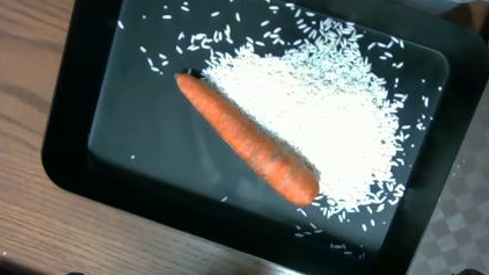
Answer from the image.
[request] i need the depth for the black rectangular tray
Use m. Digits only.
[reply] 0.296
[request] I need the width of the small orange carrot. Use m. Digits only.
[reply] 0.024
[request] Estimate the actual length of the small orange carrot. Use m. Digits only.
[reply] 0.131
